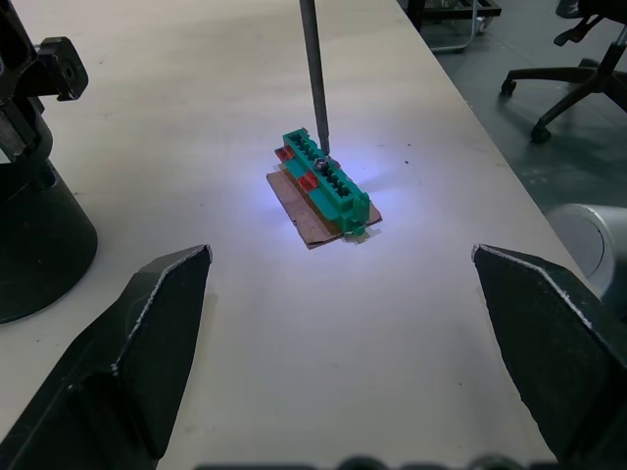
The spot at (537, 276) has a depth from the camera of 7.5 cm.
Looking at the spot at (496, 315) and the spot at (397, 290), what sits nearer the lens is the spot at (496, 315).
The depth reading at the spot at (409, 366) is 9.9 cm.
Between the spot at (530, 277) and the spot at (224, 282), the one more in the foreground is the spot at (530, 277).
